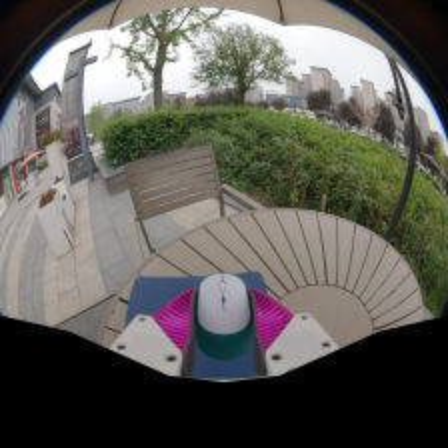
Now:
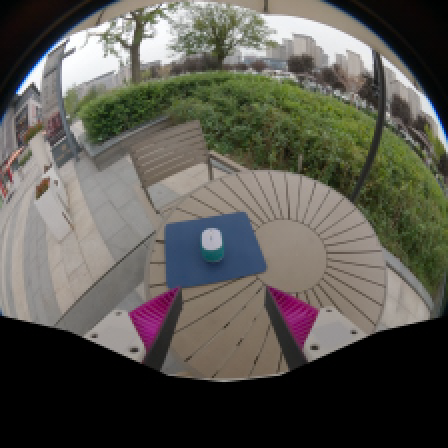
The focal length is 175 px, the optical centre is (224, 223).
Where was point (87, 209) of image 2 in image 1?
[90, 232]
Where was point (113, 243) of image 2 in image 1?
[108, 274]
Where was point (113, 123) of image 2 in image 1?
[129, 147]
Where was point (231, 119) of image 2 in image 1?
[250, 154]
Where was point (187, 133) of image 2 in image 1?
[196, 160]
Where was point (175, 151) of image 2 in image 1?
[180, 180]
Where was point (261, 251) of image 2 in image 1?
hidden
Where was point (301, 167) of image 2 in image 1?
[324, 208]
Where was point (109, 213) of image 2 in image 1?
[110, 241]
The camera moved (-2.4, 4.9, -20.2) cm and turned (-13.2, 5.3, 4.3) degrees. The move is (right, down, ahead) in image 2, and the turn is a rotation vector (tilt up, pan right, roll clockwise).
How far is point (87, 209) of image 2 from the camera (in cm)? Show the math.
Match in image 1: (90, 232)
Lens distortion: too large to triangulate
Depth ≈ 166.7 cm
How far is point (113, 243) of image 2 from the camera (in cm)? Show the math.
Match in image 1: (108, 274)
Lens distortion: too large to triangulate
Depth ≈ 135.6 cm
